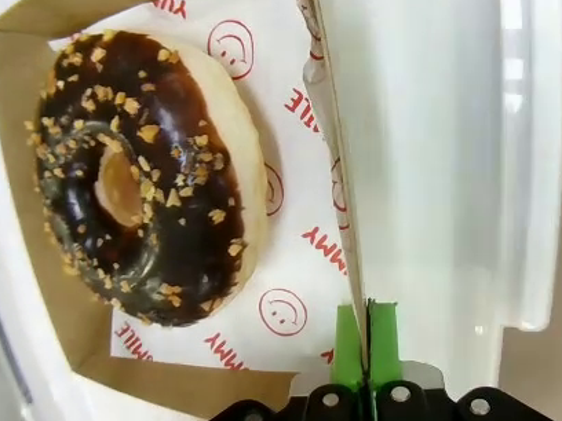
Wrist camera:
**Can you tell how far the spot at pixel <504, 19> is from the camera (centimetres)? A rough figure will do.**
13 centimetres

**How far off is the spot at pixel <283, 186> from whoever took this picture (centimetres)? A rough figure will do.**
15 centimetres

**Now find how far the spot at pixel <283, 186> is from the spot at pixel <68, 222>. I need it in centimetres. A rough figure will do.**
7 centimetres

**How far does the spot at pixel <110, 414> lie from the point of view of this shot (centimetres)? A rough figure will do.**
29 centimetres

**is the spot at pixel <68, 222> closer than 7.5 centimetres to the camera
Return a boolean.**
false

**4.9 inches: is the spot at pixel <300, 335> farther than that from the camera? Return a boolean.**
true

